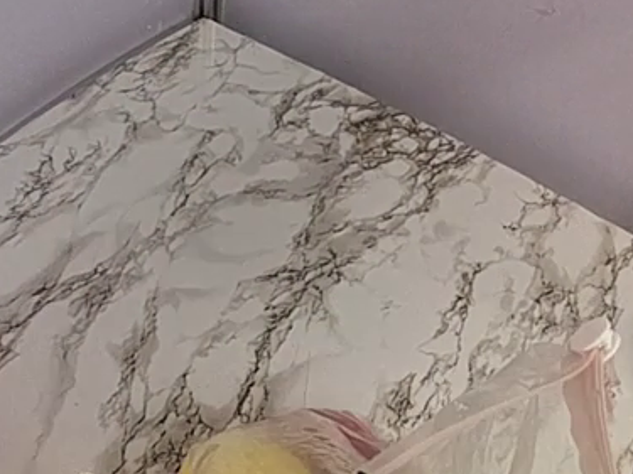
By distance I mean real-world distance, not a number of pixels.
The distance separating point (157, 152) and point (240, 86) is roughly fourteen centimetres.
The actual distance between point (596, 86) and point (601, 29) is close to seven centimetres.
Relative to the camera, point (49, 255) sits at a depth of forty-eight centimetres.
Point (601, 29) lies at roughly fifty-one centimetres from the camera.
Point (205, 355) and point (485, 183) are thirty-six centimetres apart.
